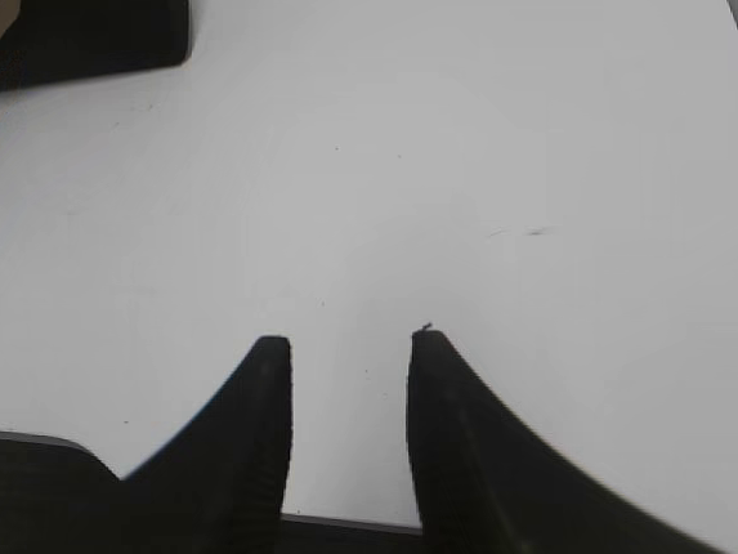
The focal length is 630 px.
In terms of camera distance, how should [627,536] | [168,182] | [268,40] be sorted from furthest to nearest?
[268,40] > [168,182] > [627,536]

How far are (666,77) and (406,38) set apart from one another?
19.6 cm

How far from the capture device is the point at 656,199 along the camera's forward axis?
41.4 centimetres

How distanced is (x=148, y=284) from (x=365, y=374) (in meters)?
0.138

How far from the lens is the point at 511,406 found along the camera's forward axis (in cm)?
34.1

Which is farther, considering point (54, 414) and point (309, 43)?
point (309, 43)

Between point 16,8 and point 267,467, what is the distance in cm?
42.5

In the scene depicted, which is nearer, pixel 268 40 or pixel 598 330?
pixel 598 330

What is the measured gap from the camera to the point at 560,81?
465 mm

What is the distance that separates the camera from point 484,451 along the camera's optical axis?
0.080 m

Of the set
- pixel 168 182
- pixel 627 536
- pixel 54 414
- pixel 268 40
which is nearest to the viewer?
pixel 627 536

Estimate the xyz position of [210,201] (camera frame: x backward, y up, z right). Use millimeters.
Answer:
(-402, 48, -101)

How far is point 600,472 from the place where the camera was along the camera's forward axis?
12.82 inches

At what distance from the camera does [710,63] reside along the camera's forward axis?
0.480 m

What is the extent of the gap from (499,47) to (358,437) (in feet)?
1.046

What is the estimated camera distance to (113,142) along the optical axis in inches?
16.67

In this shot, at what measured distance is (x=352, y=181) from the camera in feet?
1.357

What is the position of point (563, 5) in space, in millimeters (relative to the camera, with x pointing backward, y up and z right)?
(-509, 219, 157)

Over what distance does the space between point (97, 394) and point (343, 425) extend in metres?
0.131

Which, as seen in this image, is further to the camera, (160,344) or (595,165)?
(595,165)

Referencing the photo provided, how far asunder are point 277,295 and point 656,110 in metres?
0.302

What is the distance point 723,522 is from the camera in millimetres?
316

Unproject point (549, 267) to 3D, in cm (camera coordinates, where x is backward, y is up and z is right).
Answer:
(-38.5, 0.6, 10.9)
